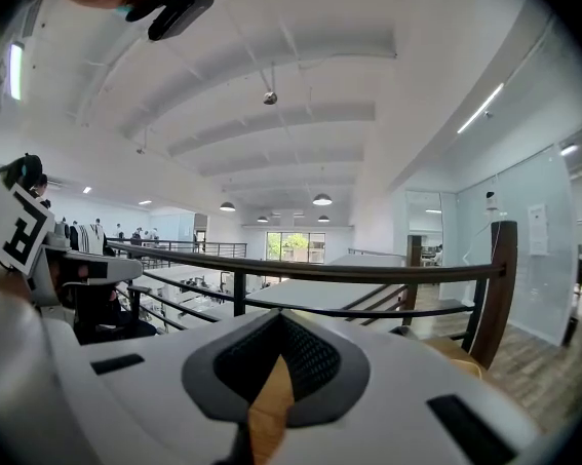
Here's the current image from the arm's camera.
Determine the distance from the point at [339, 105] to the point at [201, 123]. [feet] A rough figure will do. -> It comes to 10 feet.
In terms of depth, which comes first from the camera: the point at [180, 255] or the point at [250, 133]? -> Should be the point at [180, 255].
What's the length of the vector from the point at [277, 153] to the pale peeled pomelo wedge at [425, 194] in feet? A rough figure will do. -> I can't find the pale peeled pomelo wedge in this picture.
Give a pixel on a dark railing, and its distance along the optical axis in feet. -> [341, 270], 2 feet
